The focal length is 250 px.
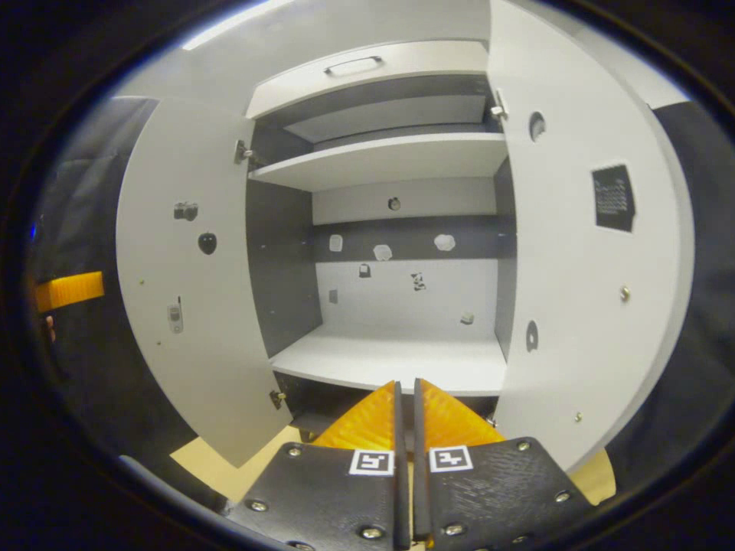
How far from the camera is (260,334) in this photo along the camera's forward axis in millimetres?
443

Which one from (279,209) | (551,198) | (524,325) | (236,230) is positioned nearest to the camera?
(551,198)

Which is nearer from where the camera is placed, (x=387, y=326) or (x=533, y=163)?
(x=533, y=163)

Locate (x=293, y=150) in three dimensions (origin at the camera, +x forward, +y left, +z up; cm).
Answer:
(52.4, 19.6, 35.2)

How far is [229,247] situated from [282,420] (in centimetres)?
42.9

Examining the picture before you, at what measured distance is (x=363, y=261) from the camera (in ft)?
2.074

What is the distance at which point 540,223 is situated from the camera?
0.195 metres

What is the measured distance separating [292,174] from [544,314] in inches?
18.94

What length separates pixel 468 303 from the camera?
1.856 feet

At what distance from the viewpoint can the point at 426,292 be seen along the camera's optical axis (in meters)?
0.597

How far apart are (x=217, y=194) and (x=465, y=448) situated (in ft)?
1.507

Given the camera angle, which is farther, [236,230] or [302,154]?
[302,154]

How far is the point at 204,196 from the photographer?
0.313 metres

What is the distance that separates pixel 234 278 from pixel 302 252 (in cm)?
24.2

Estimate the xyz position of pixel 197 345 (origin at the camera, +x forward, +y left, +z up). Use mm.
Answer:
(303, 270, -118)

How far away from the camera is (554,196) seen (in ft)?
0.504

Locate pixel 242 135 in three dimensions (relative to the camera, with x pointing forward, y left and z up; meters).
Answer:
(0.355, 0.253, 0.303)

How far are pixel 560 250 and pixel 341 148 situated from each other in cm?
34.6

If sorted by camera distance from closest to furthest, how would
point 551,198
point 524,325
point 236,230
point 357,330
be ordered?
point 551,198 → point 524,325 → point 236,230 → point 357,330

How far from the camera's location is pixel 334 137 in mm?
572

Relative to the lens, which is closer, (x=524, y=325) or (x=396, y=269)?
(x=524, y=325)

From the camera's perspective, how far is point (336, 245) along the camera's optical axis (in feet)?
2.120

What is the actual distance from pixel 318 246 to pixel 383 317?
0.283 m
